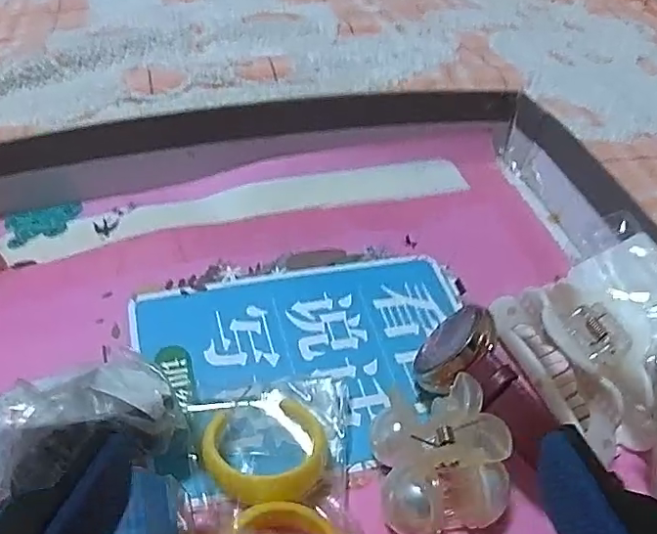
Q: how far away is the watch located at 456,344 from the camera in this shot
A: 18.4 cm
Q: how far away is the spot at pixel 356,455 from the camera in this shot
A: 18.2 cm
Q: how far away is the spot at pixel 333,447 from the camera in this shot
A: 17.7 cm
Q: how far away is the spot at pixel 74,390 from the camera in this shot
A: 15.2 cm
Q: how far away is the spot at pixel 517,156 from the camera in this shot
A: 30.0 cm
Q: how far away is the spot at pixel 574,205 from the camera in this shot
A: 26.7 cm
